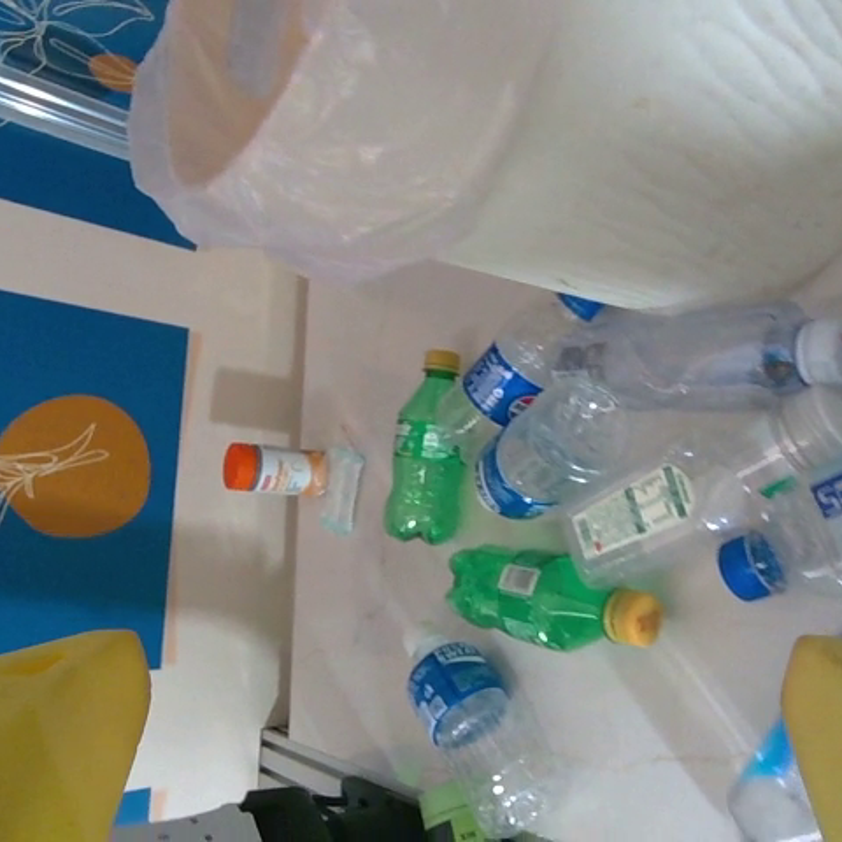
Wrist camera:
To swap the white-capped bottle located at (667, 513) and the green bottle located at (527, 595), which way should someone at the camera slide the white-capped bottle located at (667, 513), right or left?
left
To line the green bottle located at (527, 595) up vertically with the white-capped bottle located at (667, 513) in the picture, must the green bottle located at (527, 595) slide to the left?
no
